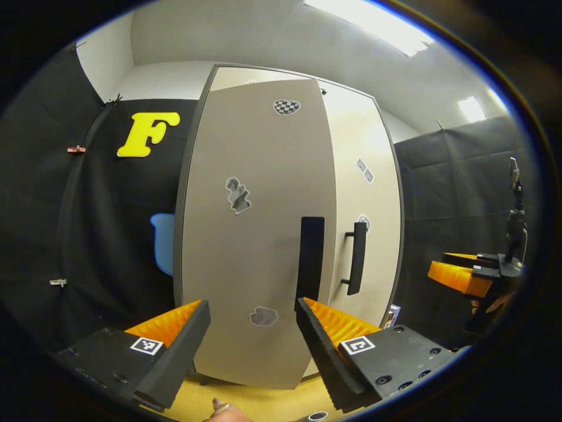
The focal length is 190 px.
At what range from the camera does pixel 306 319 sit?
0.115 metres

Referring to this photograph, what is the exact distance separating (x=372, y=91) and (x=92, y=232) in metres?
2.884

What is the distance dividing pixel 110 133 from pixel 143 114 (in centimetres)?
21.2

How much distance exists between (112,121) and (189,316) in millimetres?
1107

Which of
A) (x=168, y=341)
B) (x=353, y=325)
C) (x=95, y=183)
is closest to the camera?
(x=168, y=341)

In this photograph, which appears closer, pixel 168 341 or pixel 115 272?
pixel 168 341

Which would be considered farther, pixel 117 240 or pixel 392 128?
pixel 392 128

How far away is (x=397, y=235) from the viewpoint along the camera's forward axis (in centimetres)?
40.2

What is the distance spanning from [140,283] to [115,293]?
165 millimetres

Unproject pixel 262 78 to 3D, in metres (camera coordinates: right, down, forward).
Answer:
(-0.032, -0.412, 0.393)

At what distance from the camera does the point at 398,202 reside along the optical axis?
0.420 metres

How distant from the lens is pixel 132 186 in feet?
2.079

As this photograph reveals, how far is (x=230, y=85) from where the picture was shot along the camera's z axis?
368mm

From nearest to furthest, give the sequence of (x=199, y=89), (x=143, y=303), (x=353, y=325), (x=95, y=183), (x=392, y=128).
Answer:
(x=353, y=325) → (x=95, y=183) → (x=143, y=303) → (x=199, y=89) → (x=392, y=128)

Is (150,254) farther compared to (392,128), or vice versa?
(392,128)

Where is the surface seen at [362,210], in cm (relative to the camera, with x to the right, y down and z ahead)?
(17.8, -0.3, 38.3)

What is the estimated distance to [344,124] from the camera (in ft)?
1.380

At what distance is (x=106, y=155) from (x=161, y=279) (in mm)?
724

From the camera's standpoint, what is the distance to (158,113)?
69.9 centimetres

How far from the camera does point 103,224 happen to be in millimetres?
541

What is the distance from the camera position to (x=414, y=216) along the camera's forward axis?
0.989 meters

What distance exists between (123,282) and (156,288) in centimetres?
16.5

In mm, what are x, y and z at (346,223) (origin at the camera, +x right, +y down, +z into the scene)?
(135, 28, 366)
